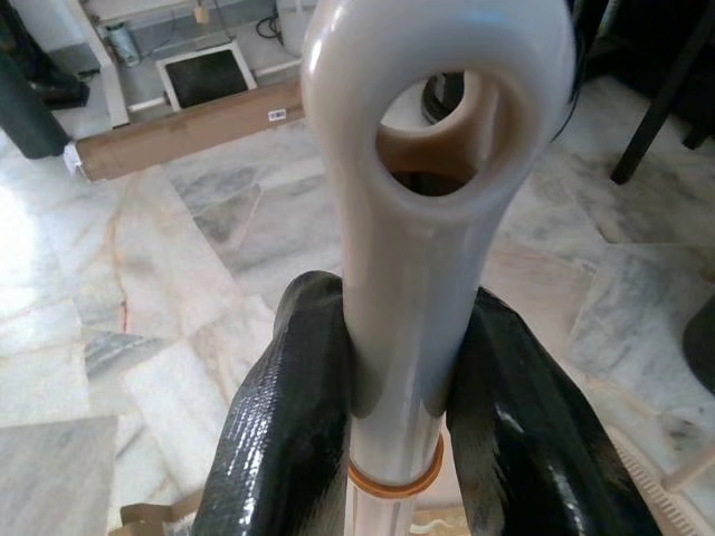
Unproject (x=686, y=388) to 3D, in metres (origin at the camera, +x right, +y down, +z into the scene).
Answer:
(0.576, 0.219, 0.801)

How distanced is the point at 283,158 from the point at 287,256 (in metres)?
0.322

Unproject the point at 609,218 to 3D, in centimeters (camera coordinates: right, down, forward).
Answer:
(55.6, -10.5, 101.6)

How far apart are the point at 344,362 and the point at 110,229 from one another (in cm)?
116.4

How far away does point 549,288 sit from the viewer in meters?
0.919

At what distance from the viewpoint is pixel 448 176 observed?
61 millimetres

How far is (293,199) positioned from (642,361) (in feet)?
2.640

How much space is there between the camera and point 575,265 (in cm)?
94.8

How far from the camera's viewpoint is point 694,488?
2.307 feet

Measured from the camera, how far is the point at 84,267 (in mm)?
1006

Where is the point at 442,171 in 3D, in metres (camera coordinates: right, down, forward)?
(0.011, -0.013, 0.061)

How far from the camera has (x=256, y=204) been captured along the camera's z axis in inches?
43.04

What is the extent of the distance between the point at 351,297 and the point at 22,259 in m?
1.228

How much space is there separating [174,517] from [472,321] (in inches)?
31.55

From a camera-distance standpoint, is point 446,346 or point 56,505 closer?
point 446,346

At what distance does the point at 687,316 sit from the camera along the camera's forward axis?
2.869 feet

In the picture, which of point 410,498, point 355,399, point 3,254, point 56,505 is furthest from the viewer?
point 3,254

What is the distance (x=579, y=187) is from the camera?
3.532ft

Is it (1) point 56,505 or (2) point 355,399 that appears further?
(1) point 56,505

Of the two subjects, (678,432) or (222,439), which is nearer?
(222,439)

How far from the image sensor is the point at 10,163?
1223 millimetres

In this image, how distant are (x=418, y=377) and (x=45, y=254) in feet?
3.963

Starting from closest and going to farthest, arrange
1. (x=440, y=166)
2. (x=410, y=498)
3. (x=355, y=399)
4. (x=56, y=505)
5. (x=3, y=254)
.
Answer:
(x=440, y=166), (x=355, y=399), (x=410, y=498), (x=56, y=505), (x=3, y=254)
